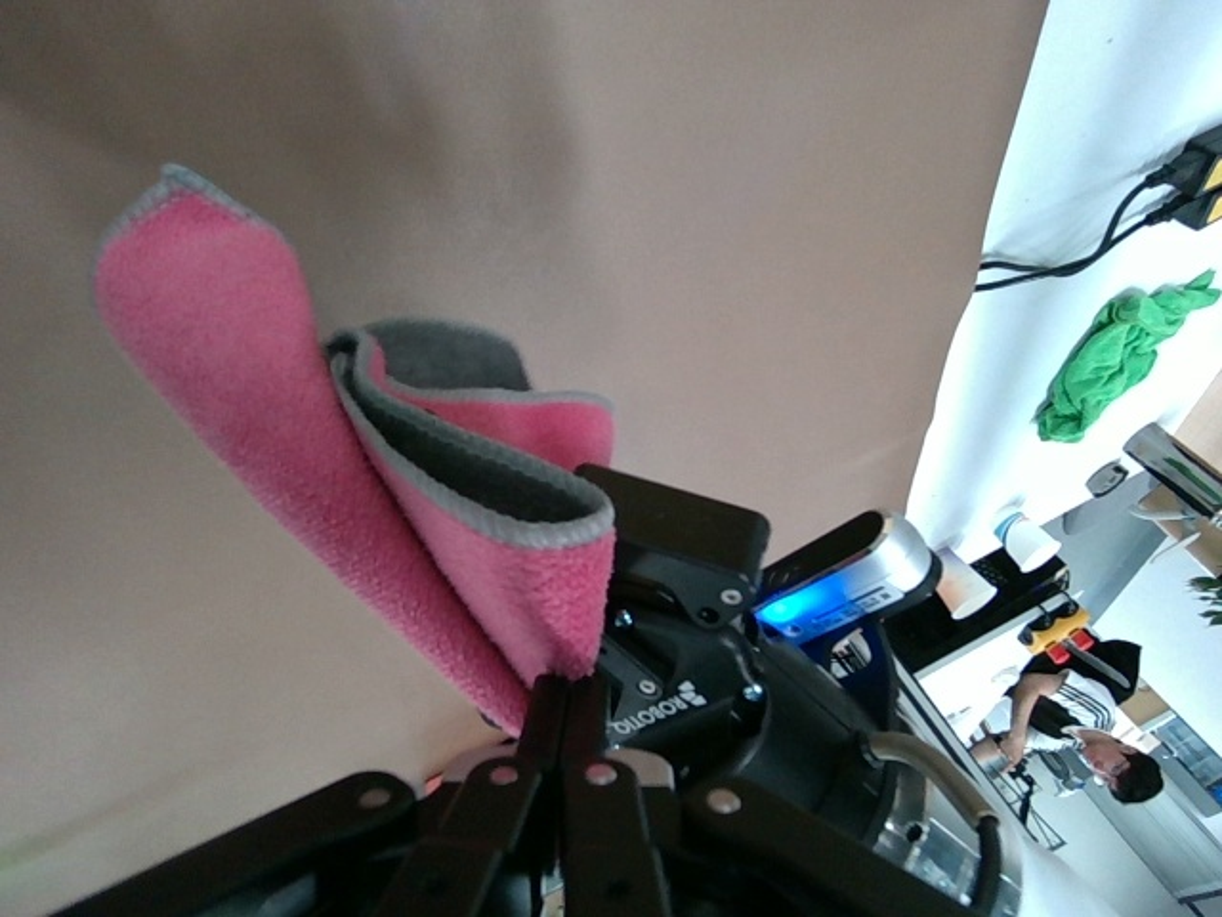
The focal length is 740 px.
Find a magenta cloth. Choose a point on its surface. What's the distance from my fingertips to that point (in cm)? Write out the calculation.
Where the fingertips would meet: at (570, 746), depth ~ 16.4 cm
Magenta cloth: at (401, 447), depth ~ 16.5 cm
Forward = object depth - fingertip depth = 16.5 - 16.4 = 0.1 cm
Right of the fingertips ~ -3.8 cm
Down from the fingertips ~ -6.6 cm
Distance = sqrt(forward**2 + right**2 + down**2) = sqrt(0.1**2 + (-3.8)**2 + (-6.6)**2) = 7.6 cm
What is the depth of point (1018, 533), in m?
1.134
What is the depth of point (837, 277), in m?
0.544
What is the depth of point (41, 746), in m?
0.500
